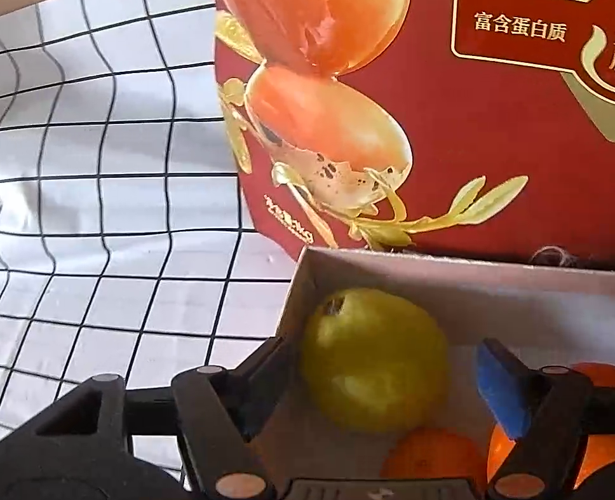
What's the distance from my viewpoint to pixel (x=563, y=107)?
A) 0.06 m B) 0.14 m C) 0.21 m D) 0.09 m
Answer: B)
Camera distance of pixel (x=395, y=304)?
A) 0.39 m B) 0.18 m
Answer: B)
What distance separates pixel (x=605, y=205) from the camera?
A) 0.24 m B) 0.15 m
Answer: B)
